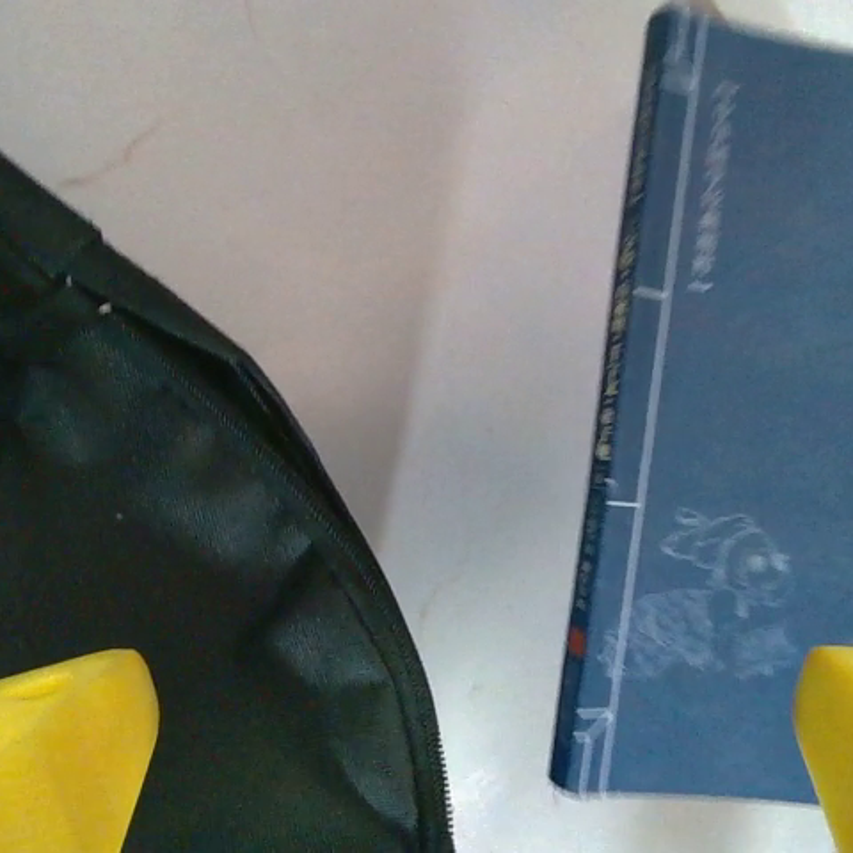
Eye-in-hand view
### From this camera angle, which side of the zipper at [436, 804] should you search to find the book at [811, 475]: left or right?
Right

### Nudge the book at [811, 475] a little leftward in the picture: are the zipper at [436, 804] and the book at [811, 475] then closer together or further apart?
Closer together

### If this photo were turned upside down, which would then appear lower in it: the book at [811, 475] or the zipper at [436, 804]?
The book

